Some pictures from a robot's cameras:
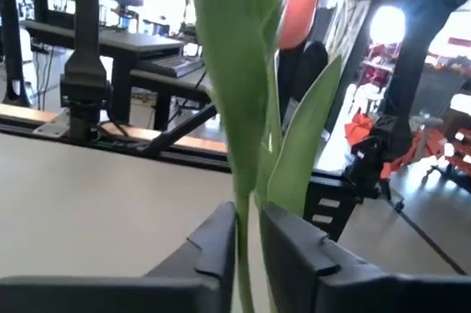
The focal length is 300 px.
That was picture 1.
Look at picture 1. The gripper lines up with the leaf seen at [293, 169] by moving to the right.
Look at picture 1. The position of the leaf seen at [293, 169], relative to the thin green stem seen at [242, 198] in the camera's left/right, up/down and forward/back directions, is 2.4 centimeters to the right, 1.0 centimeters up and 2.5 centimeters forward.
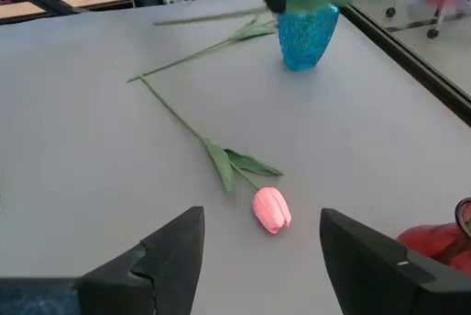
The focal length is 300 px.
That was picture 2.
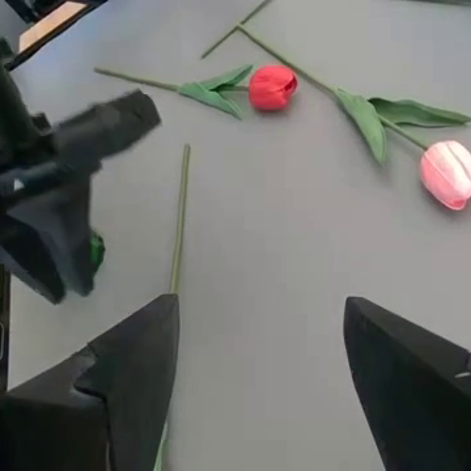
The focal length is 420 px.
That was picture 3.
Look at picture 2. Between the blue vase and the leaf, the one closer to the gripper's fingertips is the leaf.
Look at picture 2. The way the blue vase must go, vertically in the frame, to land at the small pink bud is down.
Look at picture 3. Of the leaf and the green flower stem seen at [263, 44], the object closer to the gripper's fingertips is the leaf.
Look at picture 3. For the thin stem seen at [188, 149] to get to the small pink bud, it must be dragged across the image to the right.
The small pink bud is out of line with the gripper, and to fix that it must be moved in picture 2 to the left.
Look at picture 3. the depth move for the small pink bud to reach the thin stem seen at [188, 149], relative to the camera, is farther
